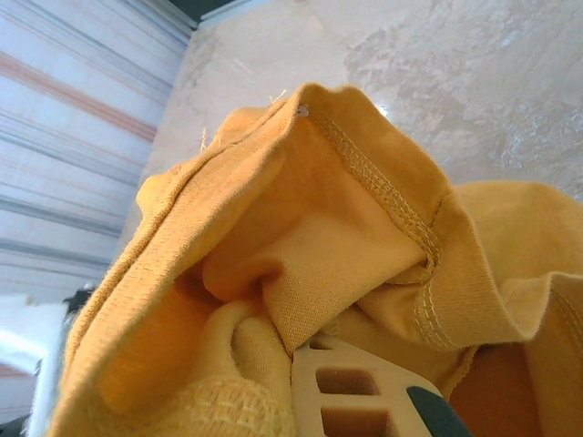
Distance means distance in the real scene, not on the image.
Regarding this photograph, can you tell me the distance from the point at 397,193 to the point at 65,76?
75.7 centimetres

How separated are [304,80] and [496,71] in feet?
0.769

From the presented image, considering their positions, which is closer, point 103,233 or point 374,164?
point 374,164

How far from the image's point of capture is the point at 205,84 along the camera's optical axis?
653mm

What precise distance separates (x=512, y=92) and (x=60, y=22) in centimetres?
73.8

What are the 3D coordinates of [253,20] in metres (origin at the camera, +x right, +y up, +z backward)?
(-0.060, 0.332, -0.604)

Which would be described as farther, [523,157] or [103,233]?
[103,233]

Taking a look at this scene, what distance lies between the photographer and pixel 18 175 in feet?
2.087

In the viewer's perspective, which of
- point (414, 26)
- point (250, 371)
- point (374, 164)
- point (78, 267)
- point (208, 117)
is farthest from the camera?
point (78, 267)

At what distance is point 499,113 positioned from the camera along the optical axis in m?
0.295

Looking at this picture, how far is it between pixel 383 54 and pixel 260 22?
28.3 centimetres

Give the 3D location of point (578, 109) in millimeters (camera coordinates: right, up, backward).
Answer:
(211, 78, -259)

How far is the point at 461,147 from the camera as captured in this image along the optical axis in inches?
12.15

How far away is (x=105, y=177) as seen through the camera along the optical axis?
2.423 ft

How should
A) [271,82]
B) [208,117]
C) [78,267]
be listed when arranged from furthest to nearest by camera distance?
1. [78,267]
2. [208,117]
3. [271,82]

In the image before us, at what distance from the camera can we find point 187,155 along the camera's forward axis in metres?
0.622

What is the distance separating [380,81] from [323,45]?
12.3cm

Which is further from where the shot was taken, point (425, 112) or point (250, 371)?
point (425, 112)

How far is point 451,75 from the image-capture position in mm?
334

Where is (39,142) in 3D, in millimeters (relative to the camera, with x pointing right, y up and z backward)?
(-457, 135, -651)

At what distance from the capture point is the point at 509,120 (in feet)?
0.946

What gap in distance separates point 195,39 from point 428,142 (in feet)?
1.981

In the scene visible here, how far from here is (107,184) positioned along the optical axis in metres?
0.745
